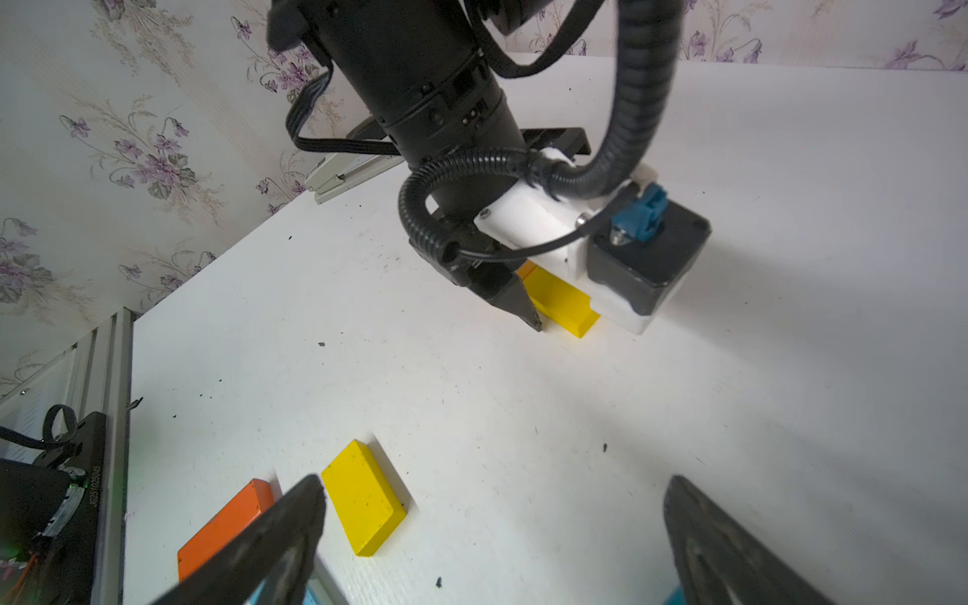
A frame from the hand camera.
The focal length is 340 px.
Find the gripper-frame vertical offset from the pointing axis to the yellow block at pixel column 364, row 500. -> 10.9 cm down
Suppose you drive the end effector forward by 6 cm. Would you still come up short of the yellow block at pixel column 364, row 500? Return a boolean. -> True
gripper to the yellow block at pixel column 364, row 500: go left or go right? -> left
